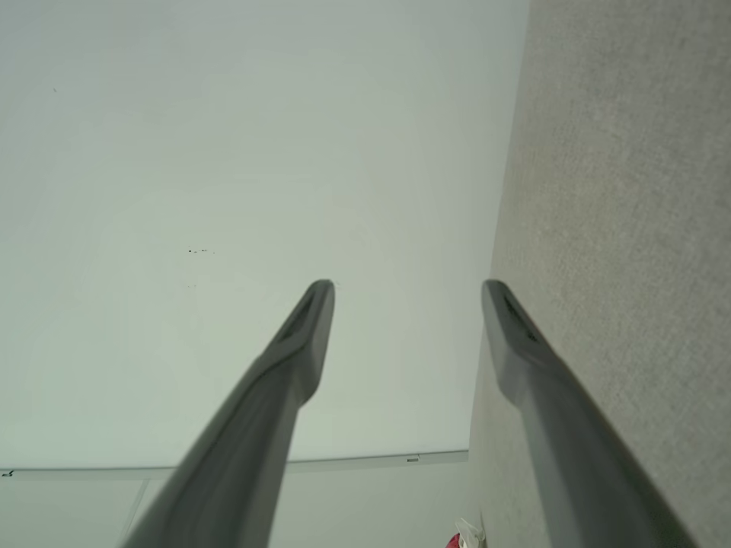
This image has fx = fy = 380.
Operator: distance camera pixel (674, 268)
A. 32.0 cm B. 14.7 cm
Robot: B.
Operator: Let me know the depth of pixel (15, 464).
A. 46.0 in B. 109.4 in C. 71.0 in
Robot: A.
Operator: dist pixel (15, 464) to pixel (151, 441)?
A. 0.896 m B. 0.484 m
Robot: B.
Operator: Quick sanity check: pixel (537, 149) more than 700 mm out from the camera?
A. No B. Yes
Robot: A.
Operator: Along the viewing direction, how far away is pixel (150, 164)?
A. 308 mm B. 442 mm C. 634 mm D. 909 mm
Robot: C.
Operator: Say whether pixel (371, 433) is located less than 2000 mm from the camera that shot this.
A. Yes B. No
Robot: A.
